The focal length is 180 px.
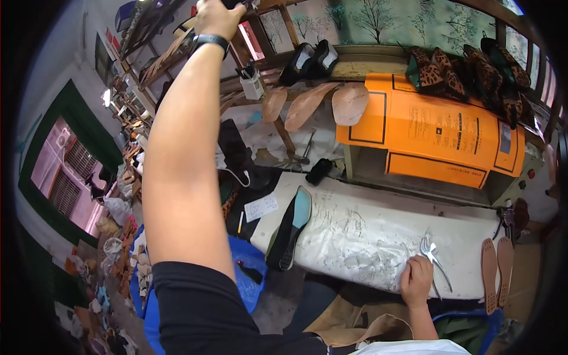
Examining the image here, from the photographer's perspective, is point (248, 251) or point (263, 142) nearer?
point (263, 142)

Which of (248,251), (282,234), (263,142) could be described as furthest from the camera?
(248,251)

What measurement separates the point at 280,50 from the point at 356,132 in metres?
0.52

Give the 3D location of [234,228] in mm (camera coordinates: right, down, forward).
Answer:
(-211, 204, 619)

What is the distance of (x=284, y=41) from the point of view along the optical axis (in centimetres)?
58.3

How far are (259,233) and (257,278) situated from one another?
2.687ft

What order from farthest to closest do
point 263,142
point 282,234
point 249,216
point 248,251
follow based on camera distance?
point 248,251 > point 263,142 > point 249,216 > point 282,234

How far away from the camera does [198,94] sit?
0.584 feet

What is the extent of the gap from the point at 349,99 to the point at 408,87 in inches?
6.47

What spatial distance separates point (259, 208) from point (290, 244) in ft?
0.68

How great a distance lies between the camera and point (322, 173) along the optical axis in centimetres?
61.4

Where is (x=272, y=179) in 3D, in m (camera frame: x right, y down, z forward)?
(-0.077, 0.026, 0.703)

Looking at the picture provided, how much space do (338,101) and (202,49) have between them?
0.873ft

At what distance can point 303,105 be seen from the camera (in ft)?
1.25

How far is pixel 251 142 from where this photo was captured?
0.85 metres

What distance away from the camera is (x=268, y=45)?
0.62m

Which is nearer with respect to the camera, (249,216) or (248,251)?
(249,216)

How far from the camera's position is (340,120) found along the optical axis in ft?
1.06

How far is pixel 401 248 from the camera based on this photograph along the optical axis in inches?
15.94

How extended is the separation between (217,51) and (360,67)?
0.40m

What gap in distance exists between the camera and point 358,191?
0.56m

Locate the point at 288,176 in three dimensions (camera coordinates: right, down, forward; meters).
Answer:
(-0.014, 0.014, 0.688)
